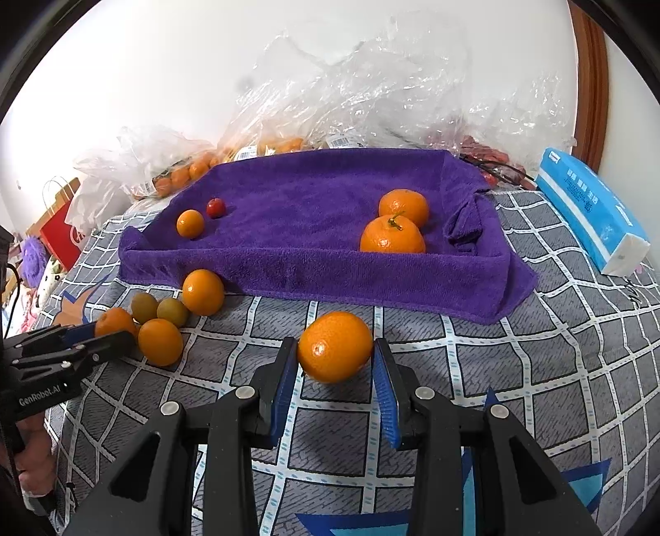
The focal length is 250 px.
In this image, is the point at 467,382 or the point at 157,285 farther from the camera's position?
the point at 157,285

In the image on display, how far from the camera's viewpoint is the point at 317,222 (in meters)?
0.23

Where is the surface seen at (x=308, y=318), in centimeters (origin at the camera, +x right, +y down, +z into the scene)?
(-1.7, 2.4, 16.0)

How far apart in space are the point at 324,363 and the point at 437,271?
8.1cm

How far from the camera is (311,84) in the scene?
309 mm

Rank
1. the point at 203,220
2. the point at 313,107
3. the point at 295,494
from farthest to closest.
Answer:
the point at 313,107
the point at 203,220
the point at 295,494

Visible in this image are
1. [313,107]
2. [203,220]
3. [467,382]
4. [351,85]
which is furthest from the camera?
[313,107]

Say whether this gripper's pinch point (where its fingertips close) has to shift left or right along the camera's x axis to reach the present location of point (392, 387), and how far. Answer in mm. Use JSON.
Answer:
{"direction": "right", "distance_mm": 19}

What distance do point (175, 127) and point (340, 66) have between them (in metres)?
0.39

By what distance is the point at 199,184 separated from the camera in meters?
0.29

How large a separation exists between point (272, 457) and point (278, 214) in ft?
0.71

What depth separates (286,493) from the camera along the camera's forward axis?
85 millimetres

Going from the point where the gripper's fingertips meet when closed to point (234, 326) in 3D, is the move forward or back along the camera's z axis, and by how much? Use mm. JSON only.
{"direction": "forward", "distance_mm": 33}

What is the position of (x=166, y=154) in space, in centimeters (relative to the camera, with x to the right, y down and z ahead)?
(-28.3, -21.1, 31.6)

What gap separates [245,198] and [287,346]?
24.1cm

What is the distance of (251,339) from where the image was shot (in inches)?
6.07

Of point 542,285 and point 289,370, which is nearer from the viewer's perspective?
point 289,370

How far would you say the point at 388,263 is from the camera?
0.459 ft

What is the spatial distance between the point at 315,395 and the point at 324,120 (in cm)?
35.6

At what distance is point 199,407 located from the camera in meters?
0.07

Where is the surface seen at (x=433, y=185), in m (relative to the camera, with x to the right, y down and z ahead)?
(0.109, -0.105, 0.253)

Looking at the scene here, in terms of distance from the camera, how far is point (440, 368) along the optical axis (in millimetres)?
120

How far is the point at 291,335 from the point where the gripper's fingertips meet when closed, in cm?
3.8

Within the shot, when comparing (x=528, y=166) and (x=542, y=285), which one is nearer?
(x=542, y=285)

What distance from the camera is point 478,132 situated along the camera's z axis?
30.1cm

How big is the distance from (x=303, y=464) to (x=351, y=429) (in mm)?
29

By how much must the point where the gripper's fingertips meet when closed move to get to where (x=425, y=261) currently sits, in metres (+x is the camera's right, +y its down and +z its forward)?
(0.049, -0.047, 0.006)
